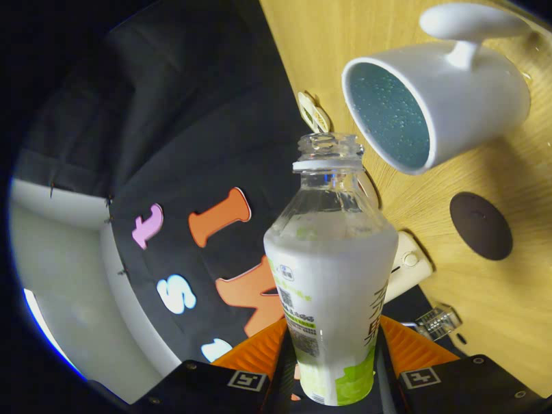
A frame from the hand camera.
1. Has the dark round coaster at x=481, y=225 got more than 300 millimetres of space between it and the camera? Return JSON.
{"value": false}
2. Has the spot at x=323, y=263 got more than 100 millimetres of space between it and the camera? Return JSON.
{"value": false}
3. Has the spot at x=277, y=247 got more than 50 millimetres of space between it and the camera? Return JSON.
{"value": true}
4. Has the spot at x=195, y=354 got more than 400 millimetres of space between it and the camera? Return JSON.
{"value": true}
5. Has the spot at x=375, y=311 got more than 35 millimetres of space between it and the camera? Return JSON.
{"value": true}
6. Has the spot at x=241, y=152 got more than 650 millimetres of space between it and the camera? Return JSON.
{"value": true}
